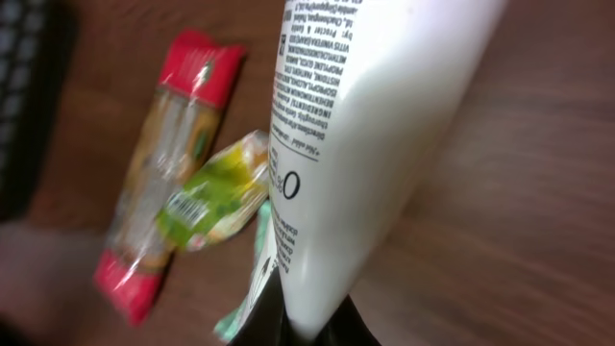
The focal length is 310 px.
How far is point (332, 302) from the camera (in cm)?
7.0
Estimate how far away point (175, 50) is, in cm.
31.4
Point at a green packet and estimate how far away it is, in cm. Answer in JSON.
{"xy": [208, 210], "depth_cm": 27.7}
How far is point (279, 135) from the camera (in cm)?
7.5
